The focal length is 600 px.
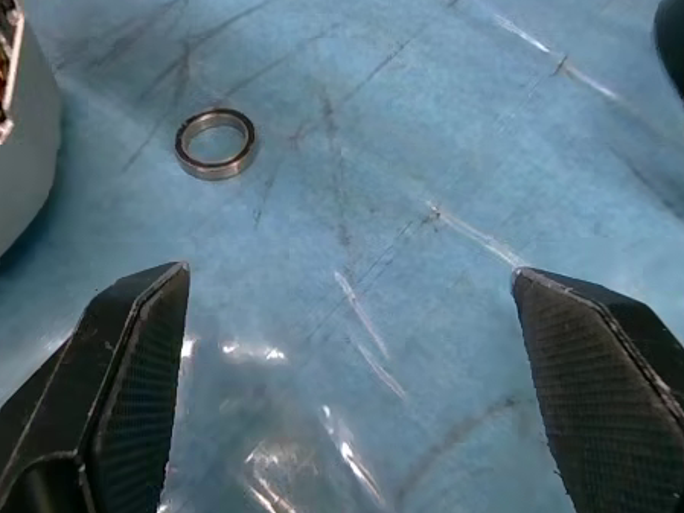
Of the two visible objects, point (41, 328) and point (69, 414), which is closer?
point (69, 414)

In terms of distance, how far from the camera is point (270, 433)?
0.113m

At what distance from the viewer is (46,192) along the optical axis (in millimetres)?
124

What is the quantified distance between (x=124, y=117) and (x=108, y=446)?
105 millimetres

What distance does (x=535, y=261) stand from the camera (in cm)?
13.3

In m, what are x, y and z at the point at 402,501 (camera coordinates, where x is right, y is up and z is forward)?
(0.010, -0.043, 0.109)

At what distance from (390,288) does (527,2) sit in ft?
0.336

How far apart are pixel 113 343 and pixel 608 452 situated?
62 millimetres

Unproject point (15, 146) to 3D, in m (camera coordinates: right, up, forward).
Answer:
(-0.064, 0.021, 0.110)

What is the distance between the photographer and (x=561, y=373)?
0.091 m

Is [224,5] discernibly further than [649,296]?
Yes

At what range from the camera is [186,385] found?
116 millimetres

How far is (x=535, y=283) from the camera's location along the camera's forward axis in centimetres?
10.4

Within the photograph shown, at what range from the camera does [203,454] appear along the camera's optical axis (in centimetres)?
11.1

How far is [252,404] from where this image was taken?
115 mm

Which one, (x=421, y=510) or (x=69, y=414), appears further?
(x=421, y=510)

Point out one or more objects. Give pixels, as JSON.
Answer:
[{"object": "small metal ring", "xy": [217, 143]}]
